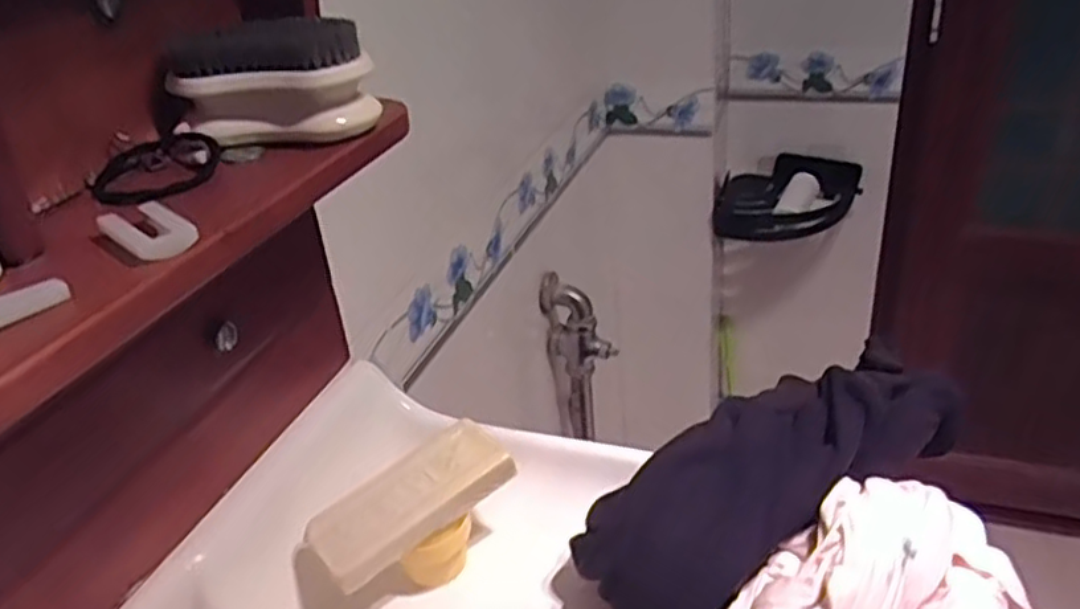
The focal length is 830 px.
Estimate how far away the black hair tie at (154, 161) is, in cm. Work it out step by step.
Edge pixels: (89, 189), (223, 150)
True span: about 7.1 cm
Span in the image = sqrt((223 - 89)^2 + (189 - 150)^2) = 140 px
Depth = focal length * true span / span in the image = 830 * 7.1 / 140 = 42.1 cm
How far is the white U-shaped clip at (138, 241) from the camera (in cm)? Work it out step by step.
Edge pixels: (95, 220), (199, 237)
True span: about 4.5 cm
Span in the image = sqrt((199 - 95)^2 + (237 - 220)^2) = 105 px
Depth = focal length * true span / span in the image = 830 * 4.5 / 105 = 35.6 cm
